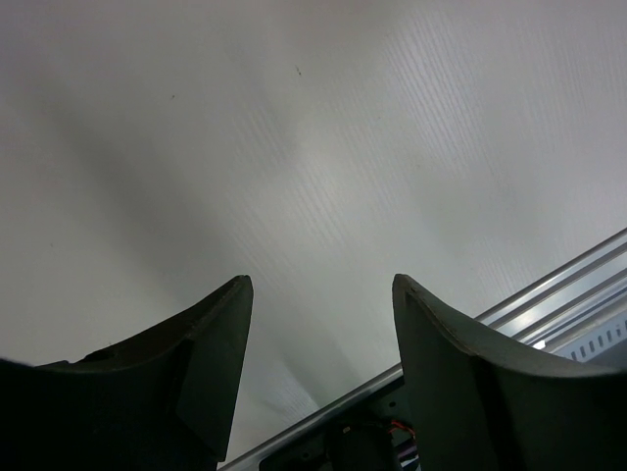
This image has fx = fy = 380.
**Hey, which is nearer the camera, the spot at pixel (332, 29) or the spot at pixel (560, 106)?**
spot at pixel (332, 29)

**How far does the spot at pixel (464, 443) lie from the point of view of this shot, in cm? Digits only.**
7.4

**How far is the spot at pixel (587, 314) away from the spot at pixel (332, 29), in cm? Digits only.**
37.7

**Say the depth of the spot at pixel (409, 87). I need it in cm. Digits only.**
27.9

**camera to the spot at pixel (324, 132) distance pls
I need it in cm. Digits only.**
27.9

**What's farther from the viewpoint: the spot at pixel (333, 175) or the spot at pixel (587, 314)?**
spot at pixel (587, 314)

